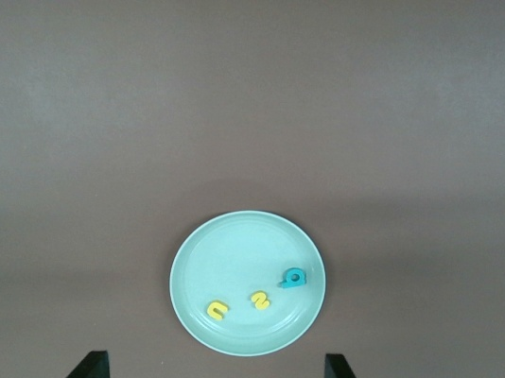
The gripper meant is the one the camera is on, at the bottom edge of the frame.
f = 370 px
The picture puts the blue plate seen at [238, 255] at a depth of 47.7 centimetres.
